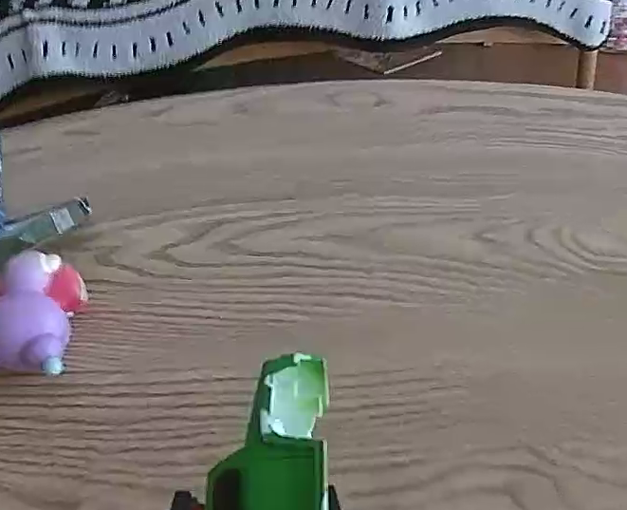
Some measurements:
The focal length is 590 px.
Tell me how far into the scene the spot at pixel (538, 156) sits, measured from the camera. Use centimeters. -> 38.1 cm
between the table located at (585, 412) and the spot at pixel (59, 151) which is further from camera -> the spot at pixel (59, 151)
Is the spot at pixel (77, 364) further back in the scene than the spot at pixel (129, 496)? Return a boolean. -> true
